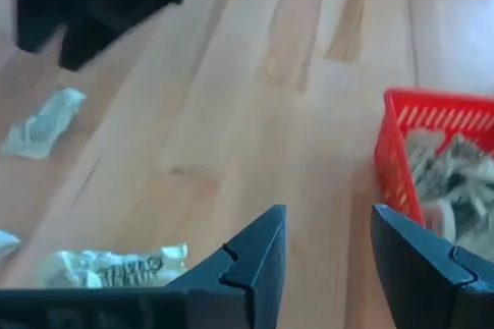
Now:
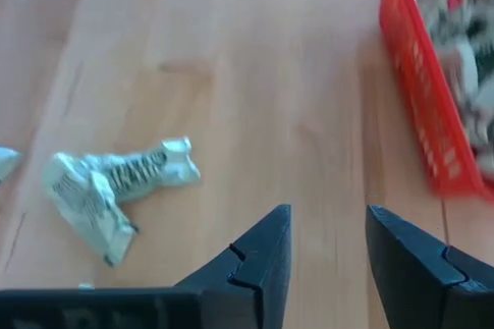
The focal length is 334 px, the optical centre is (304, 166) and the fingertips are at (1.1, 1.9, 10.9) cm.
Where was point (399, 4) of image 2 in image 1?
[390, 146]
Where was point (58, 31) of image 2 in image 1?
[88, 125]
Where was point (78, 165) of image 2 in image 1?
[77, 264]
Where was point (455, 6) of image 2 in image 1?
[441, 157]
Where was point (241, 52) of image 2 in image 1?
[249, 164]
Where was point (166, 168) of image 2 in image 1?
[160, 274]
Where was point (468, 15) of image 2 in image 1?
[450, 167]
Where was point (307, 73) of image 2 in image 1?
[305, 192]
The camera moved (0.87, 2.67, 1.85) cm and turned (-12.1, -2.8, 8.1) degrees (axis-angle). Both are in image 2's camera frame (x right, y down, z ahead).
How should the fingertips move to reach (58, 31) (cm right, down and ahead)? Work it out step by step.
Match in image 1: (88, 125)
Lens distortion: small
With the camera's turn undone = (88, 125) rotated by (12.1, 2.8, -8.1) degrees = (94, 84)
Parallax in y = 84 − 31 = 53 px
Pixels from centre = 84 − 166 = -82 px
Depth = (focal length × move down − pixels from centre × move ahead) / parallax = (334 × 2.67 − (-82) × 1.85) / 53 = (891.78 − (-151.7)) / 53 = 1043.48 / 53 = 19.7 cm
Right of the camera ≈ -14.8 cm
Down from the camera ≈ -8.1 cm
From the fingertips = (right, down, depth) − fingertips = (-14.8, -8.1, 19.7) − (1.1, 1.9, 10.9) = (-15.9, -10.0, 8.8) cm
Between the fingers? no
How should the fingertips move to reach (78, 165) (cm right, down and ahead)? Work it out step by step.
Match in image 1: (77, 264)
Lens distortion: small
With the camera's turn undone = (77, 264) rotated by (12.1, 2.8, -8.1) degrees = (120, 216)
Parallax in y = 216 − 165 = 51 px
Pixels from centre = 216 − 166 = 50 px
Depth = (focal length × move down − pixels from centre × move ahead) / parallax = (334 × 2.67 − 50 × 1.85) / 51 = (891.78 − 92.5) / 51 = 799.28 / 51 = 15.7 cm
Right of the camera ≈ -10.8 cm
Down from the camera ≈ 0.0 cm
From the fingertips = (right, down, depth) − fingertips = (-10.8, 0.0, 15.7) − (1.1, 1.9, 10.9) = (-11.9, -1.9, 4.8) cm
Between the fingers? no
